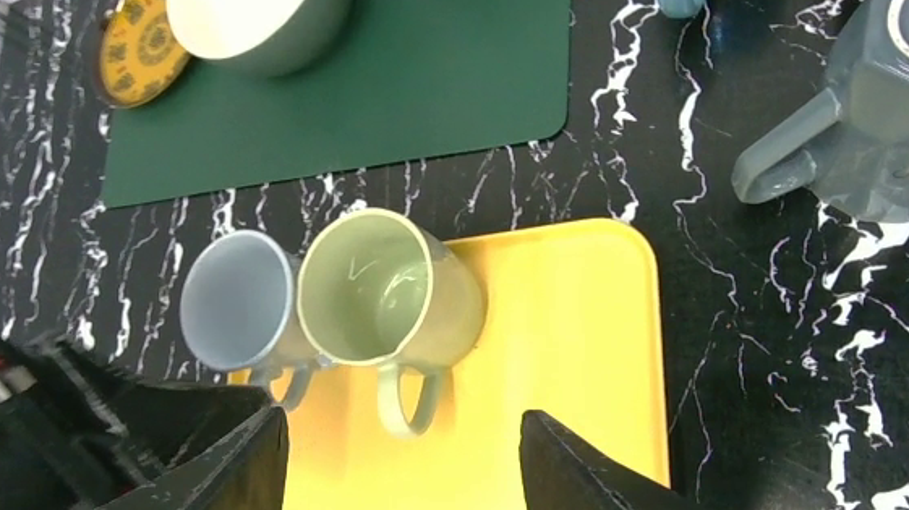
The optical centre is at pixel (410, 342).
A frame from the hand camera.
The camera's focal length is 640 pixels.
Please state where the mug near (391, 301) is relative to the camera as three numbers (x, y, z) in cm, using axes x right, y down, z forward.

(-1.3, -2.7, 42.9)

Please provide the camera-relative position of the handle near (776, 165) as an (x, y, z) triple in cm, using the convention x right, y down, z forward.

(18.1, -8.7, 30.9)

